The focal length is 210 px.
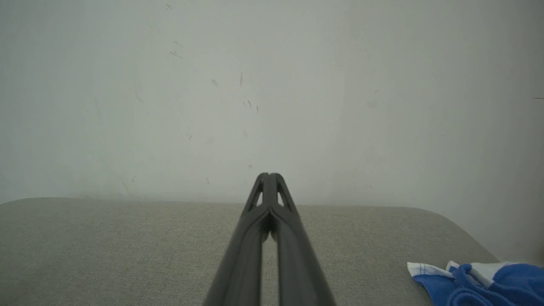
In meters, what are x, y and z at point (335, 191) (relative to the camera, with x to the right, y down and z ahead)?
(0.175, 0.106, 0.562)

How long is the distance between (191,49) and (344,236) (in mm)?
485

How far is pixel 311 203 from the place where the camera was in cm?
58.1

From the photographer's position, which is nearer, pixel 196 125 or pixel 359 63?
pixel 359 63

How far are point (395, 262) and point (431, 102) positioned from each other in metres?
0.36

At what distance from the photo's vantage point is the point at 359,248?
320 millimetres

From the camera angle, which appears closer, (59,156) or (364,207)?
(364,207)

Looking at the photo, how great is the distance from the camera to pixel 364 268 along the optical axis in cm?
28.5

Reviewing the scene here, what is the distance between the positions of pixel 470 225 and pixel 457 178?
0.17 meters

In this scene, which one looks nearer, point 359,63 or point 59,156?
point 359,63

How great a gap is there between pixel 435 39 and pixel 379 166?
297 mm

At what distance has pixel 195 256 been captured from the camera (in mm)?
304

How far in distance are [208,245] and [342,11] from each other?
19.61 inches

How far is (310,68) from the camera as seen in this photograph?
1.478ft

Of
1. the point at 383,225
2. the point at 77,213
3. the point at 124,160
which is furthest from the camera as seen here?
the point at 124,160

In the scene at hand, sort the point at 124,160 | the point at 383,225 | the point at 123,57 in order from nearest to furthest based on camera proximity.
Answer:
1. the point at 383,225
2. the point at 123,57
3. the point at 124,160

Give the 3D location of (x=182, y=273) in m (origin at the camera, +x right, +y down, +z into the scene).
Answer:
(-0.119, 0.164, 0.277)

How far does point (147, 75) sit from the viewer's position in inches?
19.01

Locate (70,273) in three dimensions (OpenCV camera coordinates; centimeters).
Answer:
(-27.6, 16.8, 27.1)

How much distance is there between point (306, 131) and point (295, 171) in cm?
11.0

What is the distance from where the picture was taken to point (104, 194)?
0.64 metres

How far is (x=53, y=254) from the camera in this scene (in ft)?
1.00

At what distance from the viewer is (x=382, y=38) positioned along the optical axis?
16.45 inches
